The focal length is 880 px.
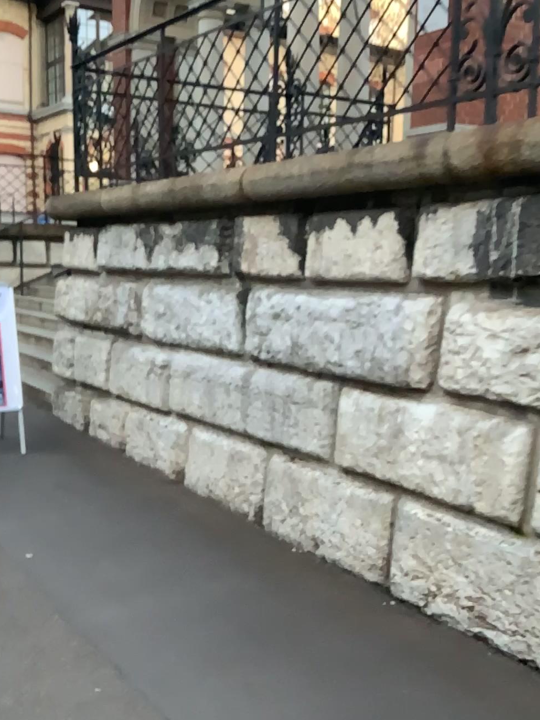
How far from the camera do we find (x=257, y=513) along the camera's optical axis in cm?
473

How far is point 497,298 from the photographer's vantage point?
342 cm

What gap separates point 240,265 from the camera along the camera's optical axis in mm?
4909

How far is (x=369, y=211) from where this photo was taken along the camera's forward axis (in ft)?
13.5

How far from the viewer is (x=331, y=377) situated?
4251 millimetres

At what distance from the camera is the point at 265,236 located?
4785 mm

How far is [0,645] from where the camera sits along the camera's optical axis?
320cm

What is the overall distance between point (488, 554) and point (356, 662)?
2.18 feet

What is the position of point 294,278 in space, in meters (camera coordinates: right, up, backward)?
(0.13, 0.42, -4.54)

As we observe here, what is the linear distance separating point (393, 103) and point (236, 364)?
1.66 meters

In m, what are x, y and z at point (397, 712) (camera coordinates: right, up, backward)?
(0.42, -1.15, -2.85)

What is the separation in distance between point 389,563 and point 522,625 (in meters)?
0.78

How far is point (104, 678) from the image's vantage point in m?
2.99

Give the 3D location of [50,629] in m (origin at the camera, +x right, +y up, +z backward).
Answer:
(-0.85, -1.05, -3.37)

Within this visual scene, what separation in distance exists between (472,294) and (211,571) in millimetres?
1710

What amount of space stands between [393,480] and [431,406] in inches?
15.9

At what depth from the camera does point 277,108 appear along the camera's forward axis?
4786 millimetres
